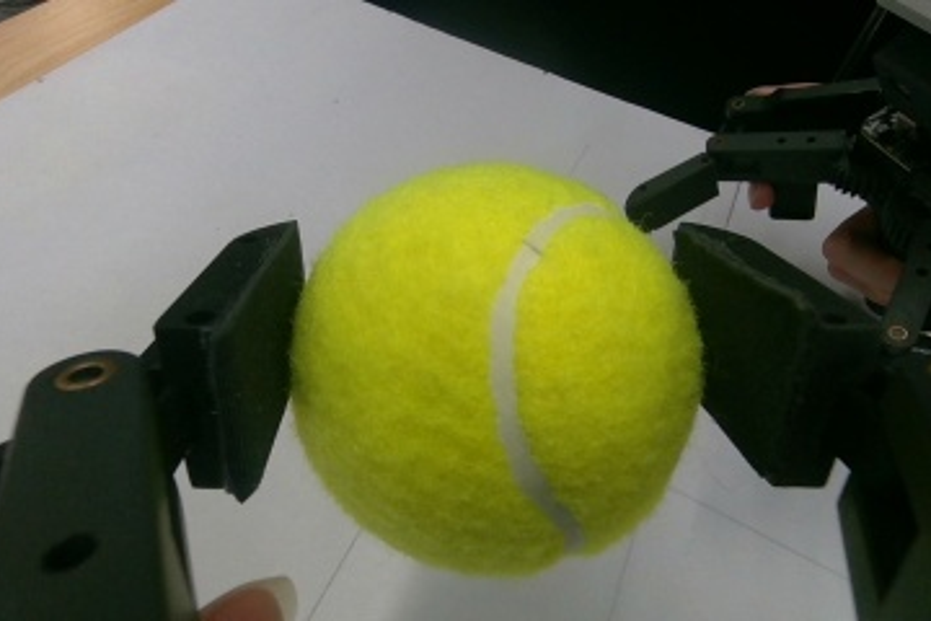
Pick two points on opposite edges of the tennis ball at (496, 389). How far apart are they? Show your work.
Real size ≈ 5.3 cm
Edges: (496, 164), (496, 573)
Apparent size = 573 - 164 = 409 px
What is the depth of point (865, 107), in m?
0.219
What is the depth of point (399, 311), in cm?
6.2
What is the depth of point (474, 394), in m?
0.060
